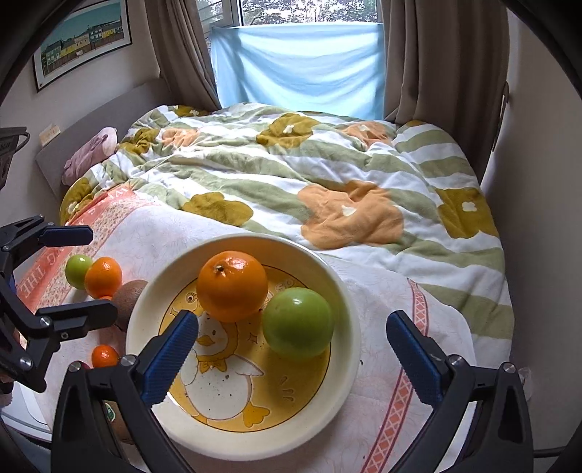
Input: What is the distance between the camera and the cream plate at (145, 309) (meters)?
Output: 0.18 m
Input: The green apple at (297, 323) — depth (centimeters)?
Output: 14 cm
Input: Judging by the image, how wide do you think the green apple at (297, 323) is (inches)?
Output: 2 in
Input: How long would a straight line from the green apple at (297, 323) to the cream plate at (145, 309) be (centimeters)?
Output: 15 cm
